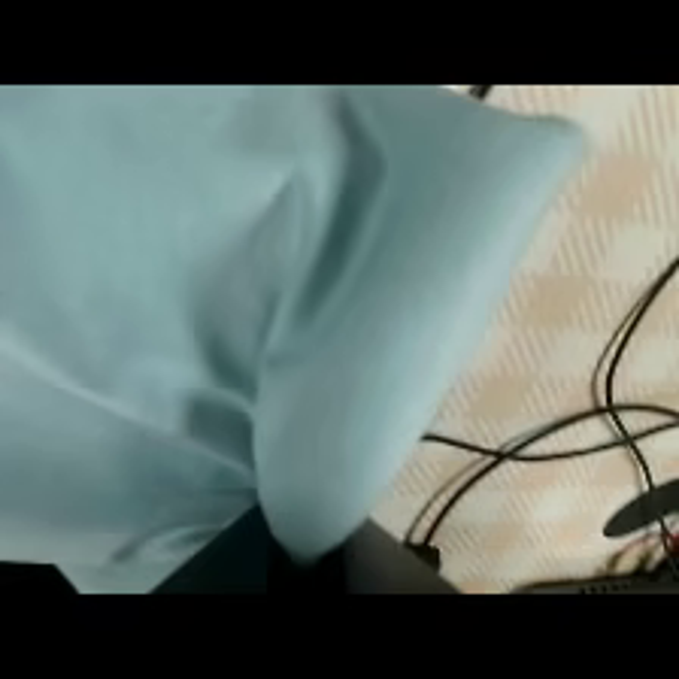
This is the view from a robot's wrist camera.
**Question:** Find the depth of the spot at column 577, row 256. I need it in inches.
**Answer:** It's 16.5 inches away.

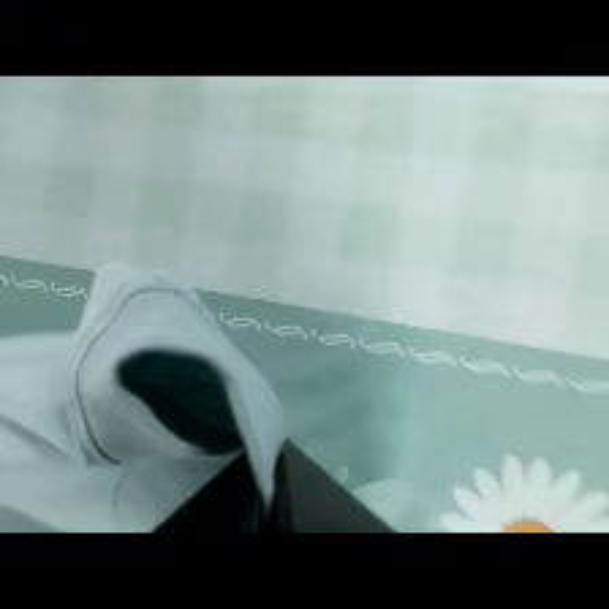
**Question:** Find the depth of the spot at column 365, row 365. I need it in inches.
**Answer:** It's 17.5 inches away.

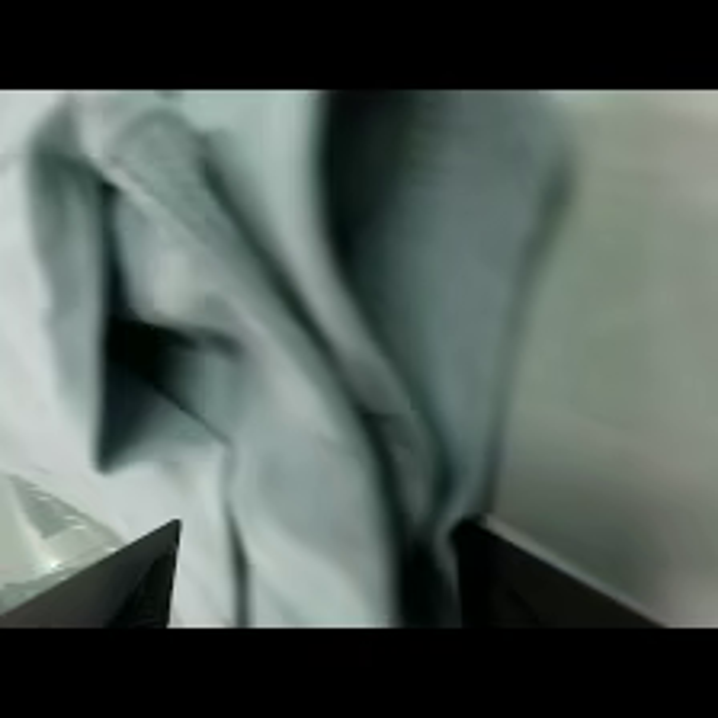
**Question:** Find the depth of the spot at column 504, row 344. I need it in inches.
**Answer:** It's 5.8 inches away.

